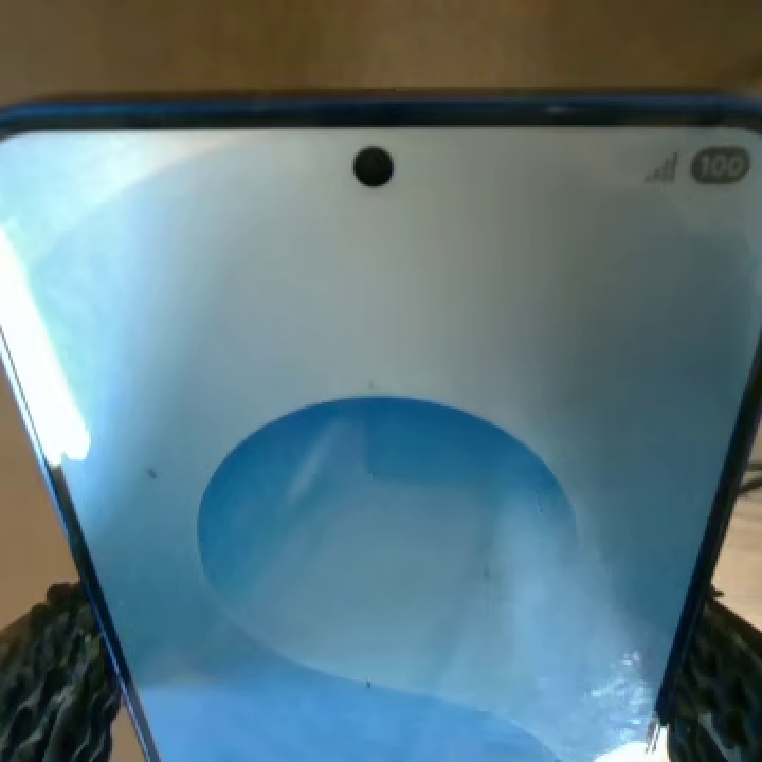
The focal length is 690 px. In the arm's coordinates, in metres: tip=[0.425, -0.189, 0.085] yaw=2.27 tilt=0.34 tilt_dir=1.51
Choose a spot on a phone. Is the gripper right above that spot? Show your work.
Phone: at (388, 424)
Where the gripper would land: (400, 625)
Gap right in the picture ≈ -0.001 m
Gap up in the picture ≈ 0.039 m
Picture right, in the arm's axes = (cos(yaw), sin(yaw)) = (cos(2.27), sin(2.27)) = (-0.644, 0.765)
Picture up, in the arm's axes = (-sin(yaw), cos(yaw)) = (-0.765, -0.644)
Move = gap right × picture right + gap up × picture up = -0.001 × (-0.644, 0.765) + 0.039 × (-0.765, -0.644) = (-0.029, -0.026) m
Target = tip + move = (0.425, -0.189) + (-0.029, -0.026) = (0.396, -0.215) m
Length of the move = √((-0.029)² + (-0.026)²) = 0.039 m
Lined up (within 0.02 m)? 0.039 ≥ 0.02, so no
